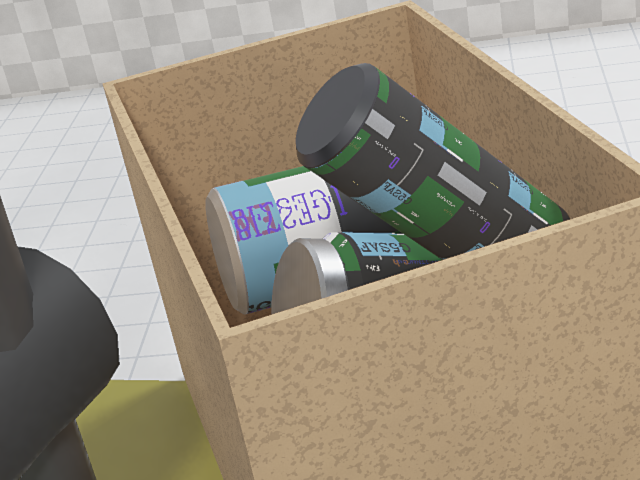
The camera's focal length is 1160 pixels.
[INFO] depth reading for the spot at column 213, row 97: 28 in
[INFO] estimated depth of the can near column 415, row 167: 19 in
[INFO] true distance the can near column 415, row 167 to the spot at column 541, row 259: 3 in
